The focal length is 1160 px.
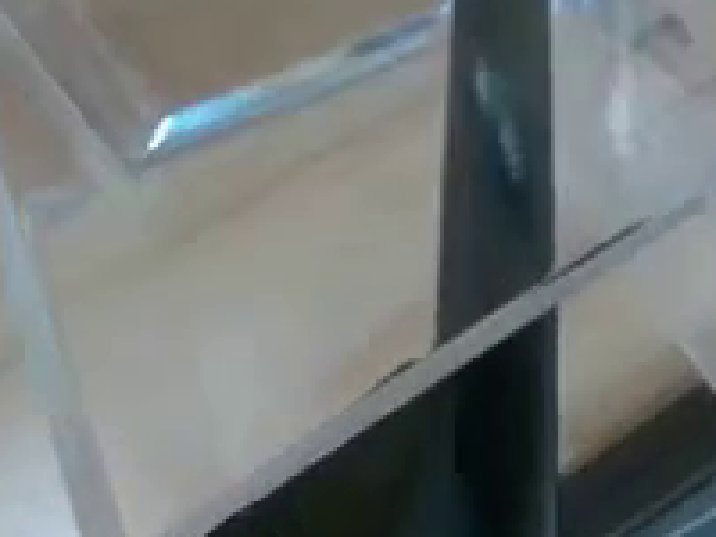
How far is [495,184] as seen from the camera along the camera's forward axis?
0.108 m

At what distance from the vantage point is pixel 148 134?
162mm

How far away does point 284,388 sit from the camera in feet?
0.746

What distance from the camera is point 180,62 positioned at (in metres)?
0.155

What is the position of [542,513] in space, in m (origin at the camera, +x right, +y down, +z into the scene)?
(0.016, 0.021, 0.101)

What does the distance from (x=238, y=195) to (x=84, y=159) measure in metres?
0.026

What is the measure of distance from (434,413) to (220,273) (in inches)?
4.06

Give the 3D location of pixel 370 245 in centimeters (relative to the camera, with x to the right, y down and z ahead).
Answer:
(0.3, -0.4, 20.3)

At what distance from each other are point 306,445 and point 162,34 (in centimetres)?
11.2

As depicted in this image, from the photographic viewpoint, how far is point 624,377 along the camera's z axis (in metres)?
0.285

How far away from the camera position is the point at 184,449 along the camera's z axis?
0.229 meters

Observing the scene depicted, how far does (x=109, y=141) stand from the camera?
161 millimetres

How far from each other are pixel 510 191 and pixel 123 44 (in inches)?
2.51

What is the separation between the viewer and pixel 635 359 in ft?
0.923

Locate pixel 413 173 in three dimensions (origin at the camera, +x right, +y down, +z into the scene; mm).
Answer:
(10, -16, 193)

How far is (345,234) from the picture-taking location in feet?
0.648

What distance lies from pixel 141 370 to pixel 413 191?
55 mm
